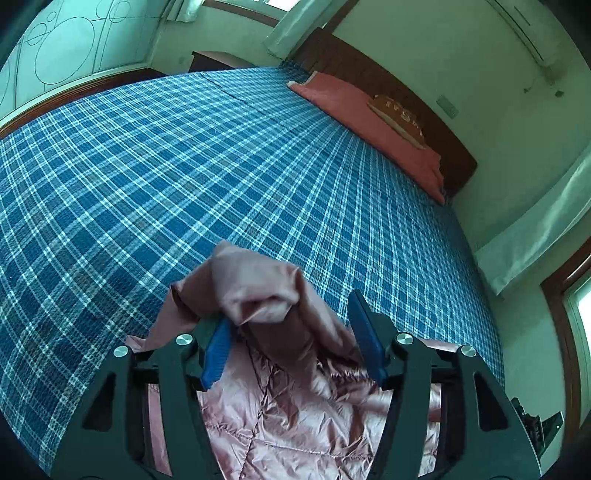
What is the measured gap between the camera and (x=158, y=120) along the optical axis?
0.29 m

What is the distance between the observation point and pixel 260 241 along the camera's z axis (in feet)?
0.89

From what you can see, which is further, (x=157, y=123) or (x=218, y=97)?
(x=218, y=97)

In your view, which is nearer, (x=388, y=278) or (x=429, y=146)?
(x=388, y=278)

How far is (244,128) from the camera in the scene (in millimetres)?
414

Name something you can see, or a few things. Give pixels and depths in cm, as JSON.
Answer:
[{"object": "red pillow", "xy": [355, 111], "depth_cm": 91.2}, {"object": "brown cushion", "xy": [401, 118], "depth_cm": 91.9}]

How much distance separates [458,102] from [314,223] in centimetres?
155.1

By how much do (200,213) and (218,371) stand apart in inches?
8.12

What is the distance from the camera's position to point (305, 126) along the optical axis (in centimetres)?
61.2

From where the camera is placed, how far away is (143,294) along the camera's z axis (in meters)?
0.16

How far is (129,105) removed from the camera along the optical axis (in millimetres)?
275

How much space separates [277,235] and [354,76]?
132.1 cm

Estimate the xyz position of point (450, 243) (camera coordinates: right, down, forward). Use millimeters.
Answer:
(611, 16, 751)

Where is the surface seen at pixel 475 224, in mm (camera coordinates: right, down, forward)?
(1114, -93, 1086)

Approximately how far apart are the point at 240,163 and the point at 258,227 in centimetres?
12.5

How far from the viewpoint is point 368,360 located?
0.08 meters

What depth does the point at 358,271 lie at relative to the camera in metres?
0.34

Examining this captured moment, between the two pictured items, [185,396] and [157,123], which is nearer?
[185,396]
